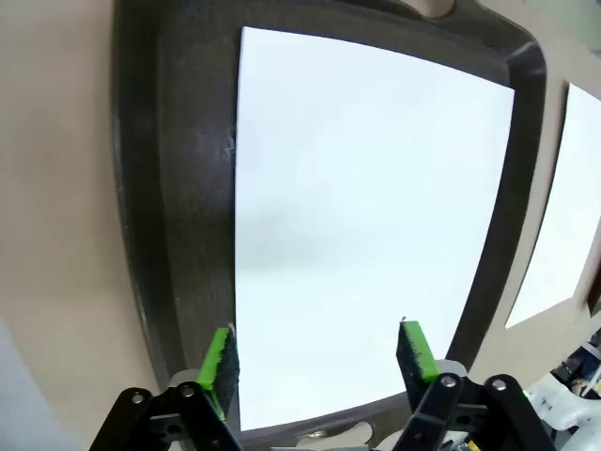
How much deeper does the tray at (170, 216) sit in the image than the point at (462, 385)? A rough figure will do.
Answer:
roughly 8 cm
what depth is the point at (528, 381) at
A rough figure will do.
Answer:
roughly 53 cm
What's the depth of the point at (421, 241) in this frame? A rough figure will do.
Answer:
roughly 24 cm
